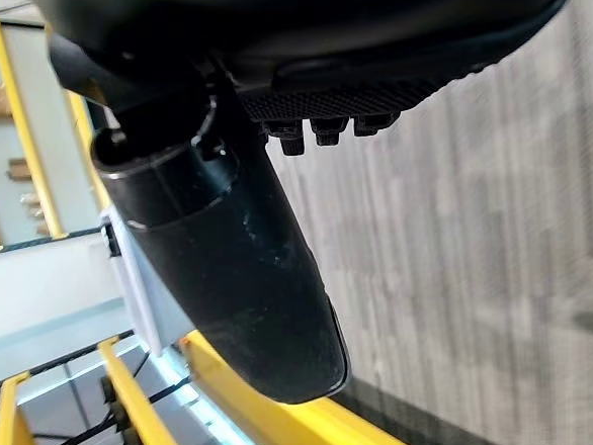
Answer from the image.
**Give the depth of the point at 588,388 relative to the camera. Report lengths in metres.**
0.55 m

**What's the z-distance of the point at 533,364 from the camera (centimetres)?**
61 cm

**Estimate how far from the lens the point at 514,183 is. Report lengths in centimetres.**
57 cm

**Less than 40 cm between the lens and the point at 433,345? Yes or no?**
no

